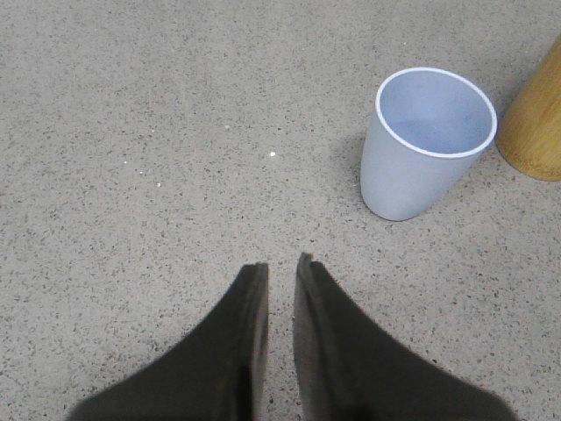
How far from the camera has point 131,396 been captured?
60 mm

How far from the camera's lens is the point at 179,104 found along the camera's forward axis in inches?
16.21

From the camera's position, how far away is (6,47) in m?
0.44

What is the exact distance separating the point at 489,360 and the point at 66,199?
13.35 inches

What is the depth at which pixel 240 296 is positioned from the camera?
0.10 metres

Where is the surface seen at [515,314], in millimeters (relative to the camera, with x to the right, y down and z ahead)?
(172, 90, 317)

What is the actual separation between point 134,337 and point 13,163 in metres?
0.19

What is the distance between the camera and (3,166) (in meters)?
0.36

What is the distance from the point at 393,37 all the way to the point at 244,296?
45.2cm

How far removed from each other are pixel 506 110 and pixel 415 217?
0.556 feet

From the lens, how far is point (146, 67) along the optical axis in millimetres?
436

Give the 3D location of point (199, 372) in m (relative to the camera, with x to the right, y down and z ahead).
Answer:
(-0.013, 0.028, 0.067)

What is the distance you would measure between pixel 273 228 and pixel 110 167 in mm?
151

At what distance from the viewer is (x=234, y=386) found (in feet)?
0.22

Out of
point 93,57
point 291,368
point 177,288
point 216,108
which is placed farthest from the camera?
point 93,57

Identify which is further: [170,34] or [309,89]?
[170,34]

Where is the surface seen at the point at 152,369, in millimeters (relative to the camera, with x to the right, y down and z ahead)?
(-20, 28, 68)

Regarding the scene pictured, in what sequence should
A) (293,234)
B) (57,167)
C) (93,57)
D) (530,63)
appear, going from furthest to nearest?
(530,63) > (93,57) > (57,167) > (293,234)

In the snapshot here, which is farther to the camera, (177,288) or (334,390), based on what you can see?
(177,288)

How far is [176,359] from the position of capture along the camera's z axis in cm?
7.2

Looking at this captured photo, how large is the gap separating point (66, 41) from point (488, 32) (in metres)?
0.46

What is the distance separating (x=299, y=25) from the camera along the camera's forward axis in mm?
486

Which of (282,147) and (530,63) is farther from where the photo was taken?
(530,63)
